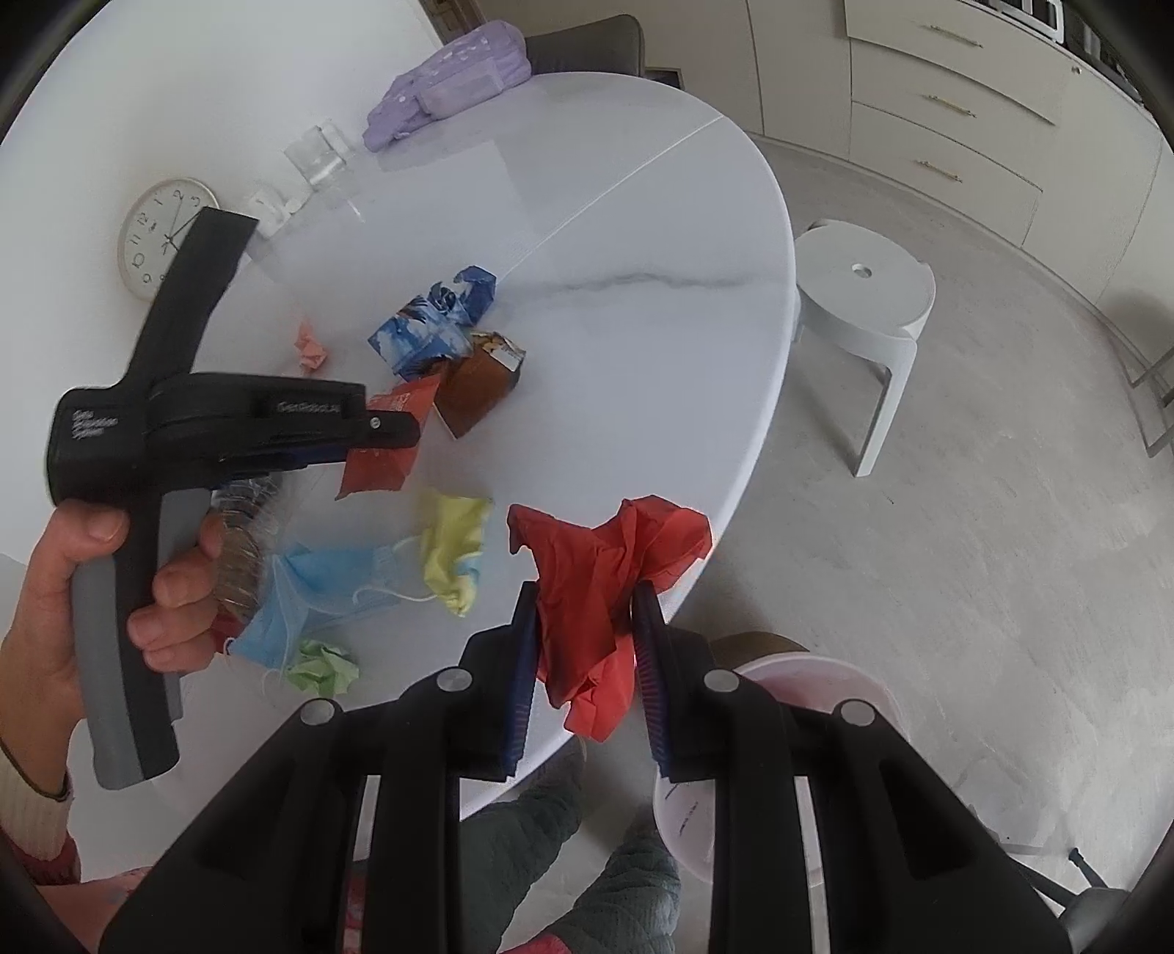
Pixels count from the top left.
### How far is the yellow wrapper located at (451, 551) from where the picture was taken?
approximately 21.5 centimetres

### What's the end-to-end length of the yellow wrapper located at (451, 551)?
approximately 5.5 centimetres

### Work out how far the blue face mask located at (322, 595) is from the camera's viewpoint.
approximately 22.2 centimetres

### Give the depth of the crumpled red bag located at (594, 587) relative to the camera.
approximately 10.9 centimetres

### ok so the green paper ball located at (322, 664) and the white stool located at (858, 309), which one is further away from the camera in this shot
the white stool

